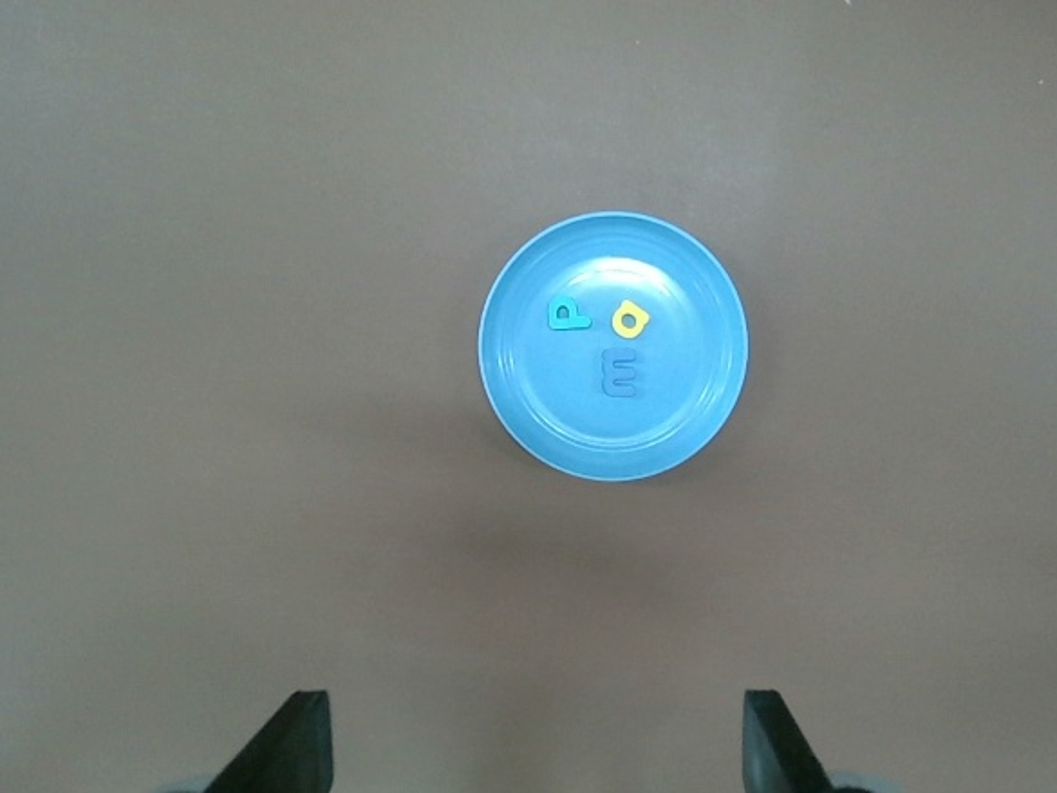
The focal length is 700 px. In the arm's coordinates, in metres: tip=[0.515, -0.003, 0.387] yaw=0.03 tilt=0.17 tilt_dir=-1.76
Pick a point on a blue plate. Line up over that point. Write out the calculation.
Blue plate: pixel (611, 335)
Going straight down, the gripper lands at: (588, 393)
Error right in the image ≈ 0.018 m
Error up in the image ≈ 0.044 m
Image right, in the arm's axes = (cos(yaw), sin(yaw)) = (cos(0.03), sin(0.03)) = (1.000, 0.030)
Image up, in the arm's axes = (-sin(yaw), cos(yaw)) = (-0.030, 1.000)
Move = error right * image right + error up * image up = 0.018 * (1.000, 0.030) + 0.044 * (-0.030, 1.000) = (0.017, 0.045) m
New position = tip + move = (0.515, -0.003) + (0.017, 0.045) = (0.532, 0.042) m
Length of the move = sqrt(0.017^2 + 0.045^2) = 0.048 m
Lined up before the move (within 0.02 m)? 0.048 >= 0.02, so no
